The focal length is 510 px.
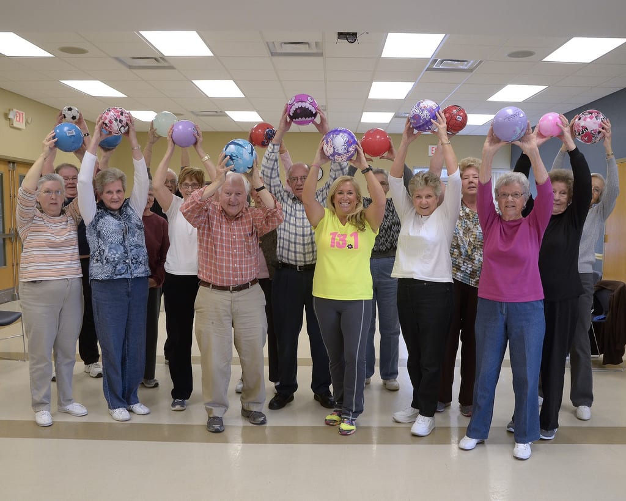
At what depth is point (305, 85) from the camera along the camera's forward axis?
25.2 feet

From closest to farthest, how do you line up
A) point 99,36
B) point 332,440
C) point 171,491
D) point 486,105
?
point 171,491 → point 332,440 → point 99,36 → point 486,105

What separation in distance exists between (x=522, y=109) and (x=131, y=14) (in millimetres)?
7429

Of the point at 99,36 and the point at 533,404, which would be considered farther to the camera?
the point at 99,36

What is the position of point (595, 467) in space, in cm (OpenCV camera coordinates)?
(145, 111, 260)

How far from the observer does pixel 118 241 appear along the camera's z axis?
3051mm

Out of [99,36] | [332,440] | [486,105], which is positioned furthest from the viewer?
[486,105]

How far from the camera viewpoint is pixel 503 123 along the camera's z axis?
258 centimetres

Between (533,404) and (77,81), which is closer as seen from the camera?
(533,404)

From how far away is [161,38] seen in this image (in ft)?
18.4

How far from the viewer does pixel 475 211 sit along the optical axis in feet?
10.3

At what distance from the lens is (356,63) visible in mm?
6527

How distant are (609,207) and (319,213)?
6.10 feet

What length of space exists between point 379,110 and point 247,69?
340 centimetres

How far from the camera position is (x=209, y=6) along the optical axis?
378 cm

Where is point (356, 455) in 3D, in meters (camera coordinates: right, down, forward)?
(0.23, 1.09, 2.70)

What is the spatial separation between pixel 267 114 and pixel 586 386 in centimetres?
797

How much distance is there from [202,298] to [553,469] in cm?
208

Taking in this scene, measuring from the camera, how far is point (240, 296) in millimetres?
2949

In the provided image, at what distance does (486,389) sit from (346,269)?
39.3 inches

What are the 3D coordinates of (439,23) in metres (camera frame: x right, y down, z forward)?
(0.99, -1.77, 3.96)

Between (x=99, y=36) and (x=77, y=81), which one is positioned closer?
(x=99, y=36)

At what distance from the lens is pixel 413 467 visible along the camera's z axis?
2.58m
